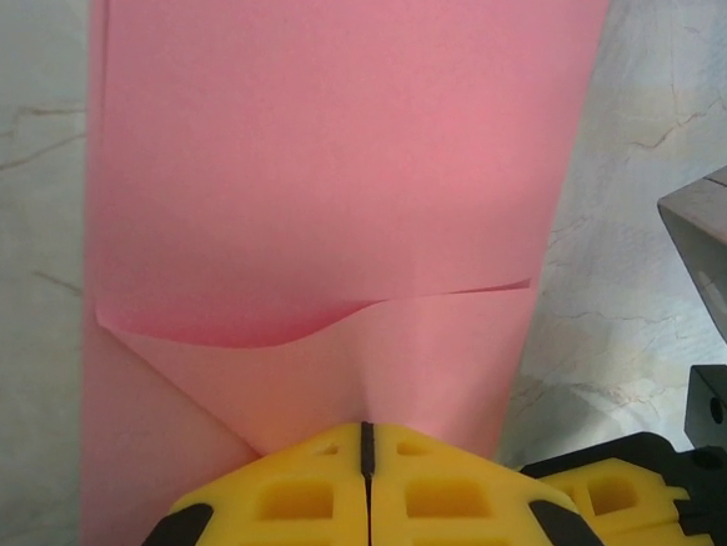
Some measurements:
Prompt: Of the paper at x=346, y=150 and the spot at pixel x=617, y=255, is the latter farther from the camera?
Response: yes

Prompt: how far between the paper at x=346, y=150 and the spot at pixel x=696, y=392
[centimeters] Number only.
Response: 12.2

Prompt: How far into the scene is the spot at pixel x=678, y=224, counting from the camera? [centimeters] Number only.
Response: 9.5

Prompt: The spot at pixel x=307, y=23 is how far from the spot at pixel x=678, y=224? [centimeters] Number only.
Response: 8.0

Prompt: Depth to the spot at pixel x=377, y=510, please. [centimeters] Number only.
Response: 6.1

